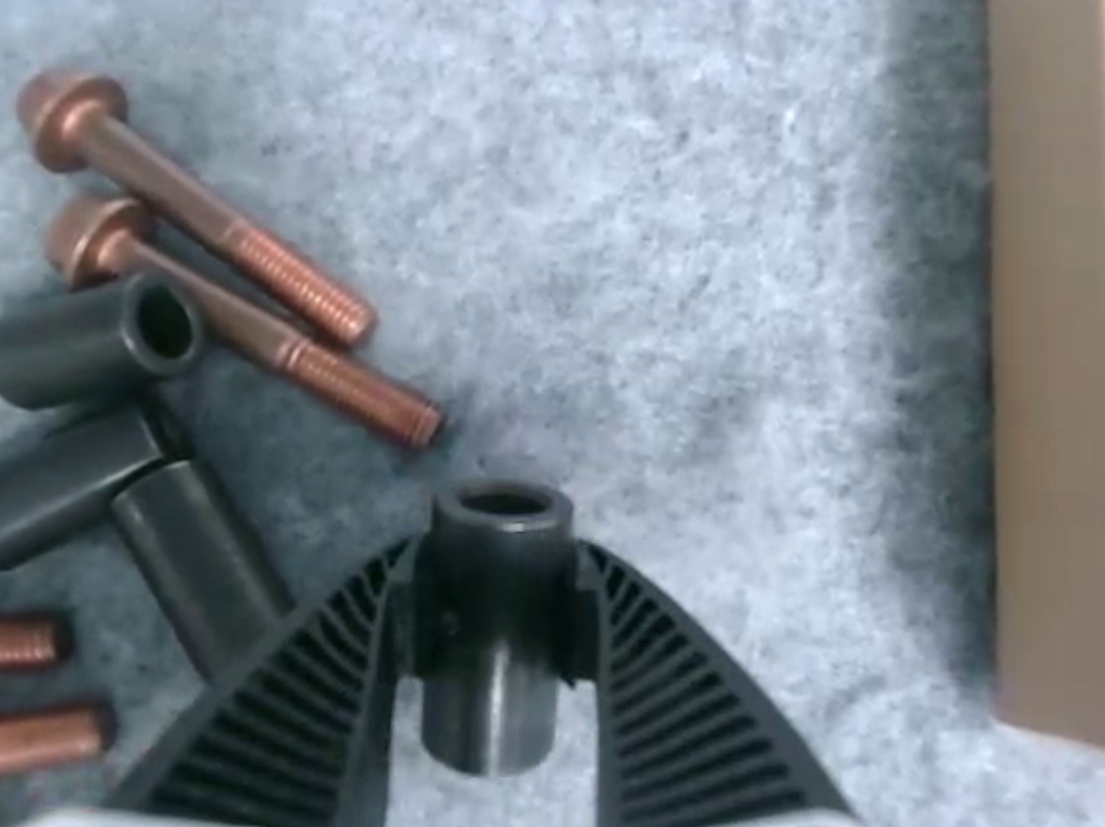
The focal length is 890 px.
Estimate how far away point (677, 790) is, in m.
0.083
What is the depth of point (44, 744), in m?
0.137
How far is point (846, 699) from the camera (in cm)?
14.4
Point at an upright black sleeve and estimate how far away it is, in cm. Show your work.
Pixel: (496, 617)
Endpoints: (468, 773), (504, 481)
Size in the image = sqrt((504 - 468)**2 + (773 - 481)**2) = 294 px
Actual size ~ 3.9 cm
Distance from the camera = focal length * actual size / size in the image = 890 * 3.9 / 294 = 11.8 cm
